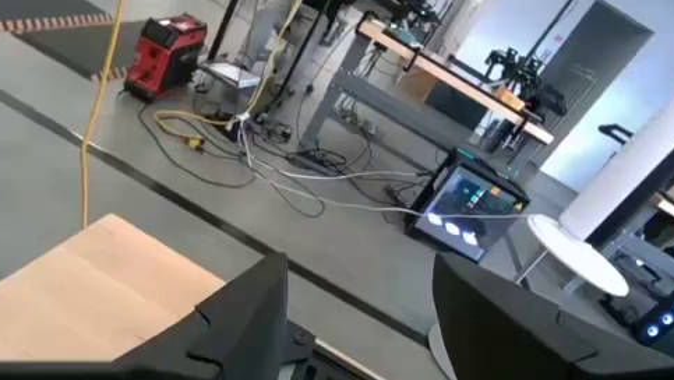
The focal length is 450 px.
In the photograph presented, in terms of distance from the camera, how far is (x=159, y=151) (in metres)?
2.009

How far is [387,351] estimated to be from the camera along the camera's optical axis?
65.43 inches

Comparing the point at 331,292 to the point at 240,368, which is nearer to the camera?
the point at 240,368

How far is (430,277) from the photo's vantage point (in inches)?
89.83

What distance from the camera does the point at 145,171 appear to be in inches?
72.42

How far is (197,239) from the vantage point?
5.430 feet

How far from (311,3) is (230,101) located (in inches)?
29.90

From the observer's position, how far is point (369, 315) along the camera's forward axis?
1.788 metres

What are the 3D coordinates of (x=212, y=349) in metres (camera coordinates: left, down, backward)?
(0.017, 0.022, -0.061)

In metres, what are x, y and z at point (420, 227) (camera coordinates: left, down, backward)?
(-0.473, 0.212, -2.601)

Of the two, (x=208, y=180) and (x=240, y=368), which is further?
(x=208, y=180)

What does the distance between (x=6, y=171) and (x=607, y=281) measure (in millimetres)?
2023

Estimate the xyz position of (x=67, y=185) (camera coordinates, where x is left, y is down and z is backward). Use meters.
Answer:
(0.955, -0.017, -1.553)

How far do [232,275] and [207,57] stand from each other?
1825mm

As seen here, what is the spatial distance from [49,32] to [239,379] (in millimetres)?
2851

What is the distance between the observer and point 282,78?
3027mm

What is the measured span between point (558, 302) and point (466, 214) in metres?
0.867

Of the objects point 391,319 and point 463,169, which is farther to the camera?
point 463,169

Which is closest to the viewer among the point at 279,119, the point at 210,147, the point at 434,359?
the point at 434,359

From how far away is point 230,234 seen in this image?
1.781 meters

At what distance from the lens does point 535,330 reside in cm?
6.9

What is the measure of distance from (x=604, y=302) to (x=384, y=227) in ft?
5.864

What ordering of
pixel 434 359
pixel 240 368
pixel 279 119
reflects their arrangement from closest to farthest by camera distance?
pixel 240 368, pixel 434 359, pixel 279 119
